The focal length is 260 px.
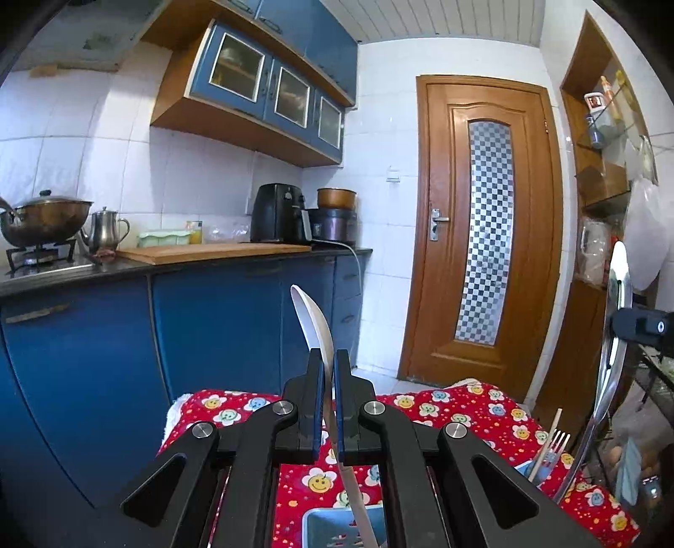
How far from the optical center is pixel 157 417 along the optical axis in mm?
491

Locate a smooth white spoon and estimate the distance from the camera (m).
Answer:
(312, 321), 0.127 m

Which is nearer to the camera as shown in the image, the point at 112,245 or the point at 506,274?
the point at 112,245

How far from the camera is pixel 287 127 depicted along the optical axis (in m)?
1.016

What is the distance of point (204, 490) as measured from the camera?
0.152 feet

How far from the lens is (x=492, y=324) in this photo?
1256mm

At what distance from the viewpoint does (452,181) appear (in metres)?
1.240

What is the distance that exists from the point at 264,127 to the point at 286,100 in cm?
20.7

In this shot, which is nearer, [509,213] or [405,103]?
[509,213]

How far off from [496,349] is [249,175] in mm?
1686

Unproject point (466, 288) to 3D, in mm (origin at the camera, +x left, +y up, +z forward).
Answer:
(-748, 2, 1306)

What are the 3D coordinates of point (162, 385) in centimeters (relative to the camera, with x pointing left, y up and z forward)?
(41.3, -23.8, 50.9)

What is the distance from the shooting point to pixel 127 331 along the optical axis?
423 millimetres

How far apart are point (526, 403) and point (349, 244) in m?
1.468

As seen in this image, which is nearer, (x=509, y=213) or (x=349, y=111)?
(x=509, y=213)

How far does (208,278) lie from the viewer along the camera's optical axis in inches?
23.87

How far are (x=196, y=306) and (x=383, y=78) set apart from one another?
1.730 metres

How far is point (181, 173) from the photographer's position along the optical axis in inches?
35.99
